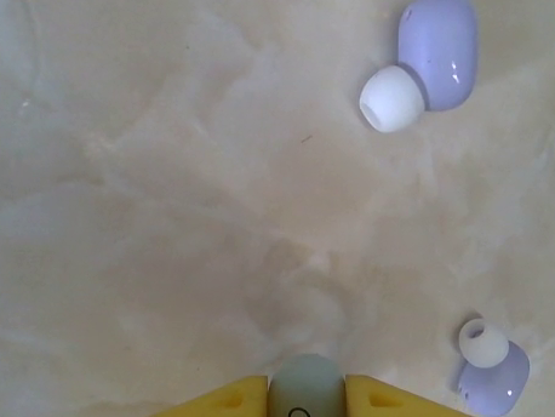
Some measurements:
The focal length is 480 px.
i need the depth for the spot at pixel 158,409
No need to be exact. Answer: 0.09 m
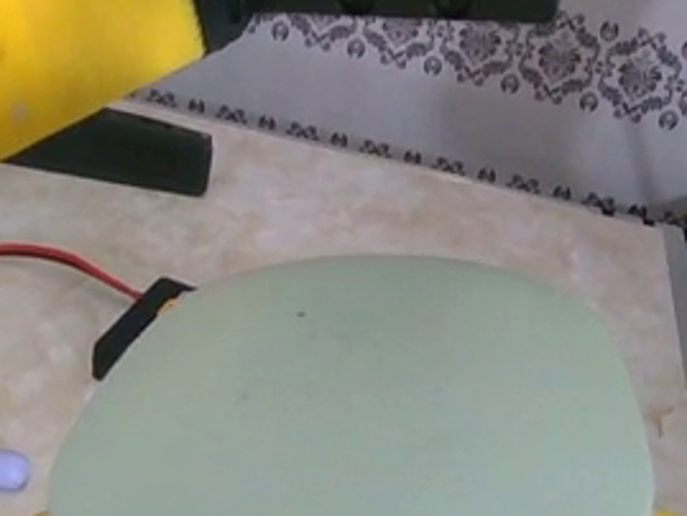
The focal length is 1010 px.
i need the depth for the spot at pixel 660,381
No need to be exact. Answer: 0.53 m
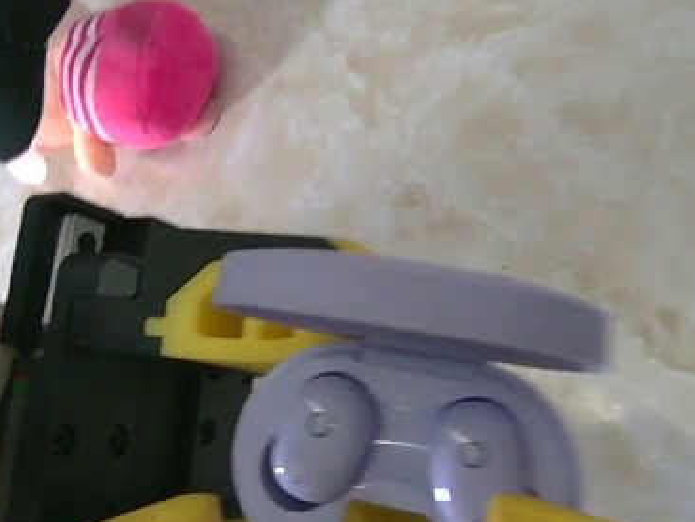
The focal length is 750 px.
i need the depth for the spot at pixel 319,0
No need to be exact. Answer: 0.44 m
